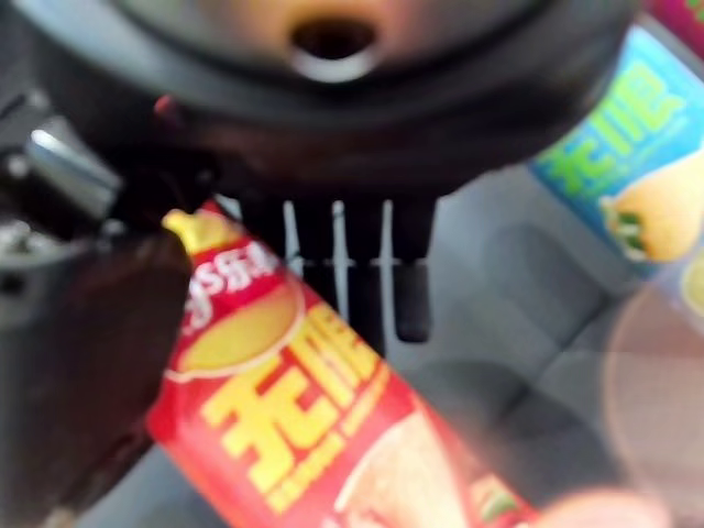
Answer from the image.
Question: From the camera, how far is the spot at (451, 460)?
A) 10.2 centimeters
B) 16.2 centimeters
Answer: A

Question: From the camera, how far is the spot at (396, 446)?
A) 6.3 centimeters
B) 9.5 centimeters
Answer: B

Question: From the camera, how far is the spot at (190, 446)?
A) 3.7 centimeters
B) 5.6 centimeters
C) 8.5 centimeters
D) 2.5 centimeters
Answer: C

